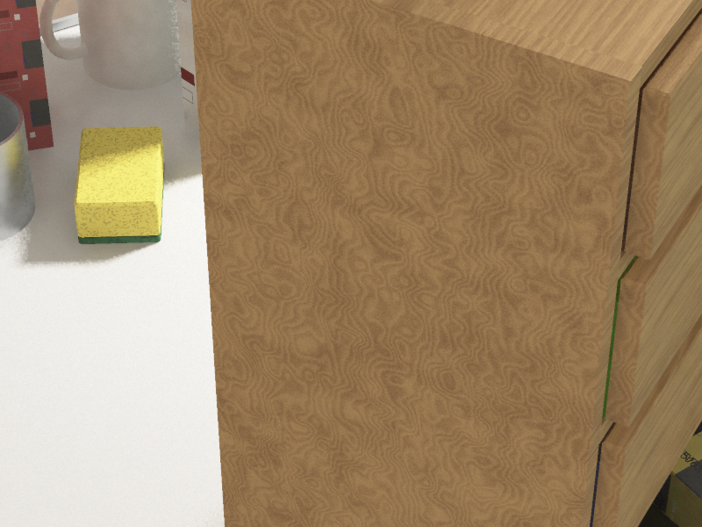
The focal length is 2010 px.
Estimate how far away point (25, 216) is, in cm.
154.3
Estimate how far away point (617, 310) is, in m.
0.897
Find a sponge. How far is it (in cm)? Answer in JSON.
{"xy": [119, 185], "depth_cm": 152.2}
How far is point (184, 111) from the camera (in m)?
1.623
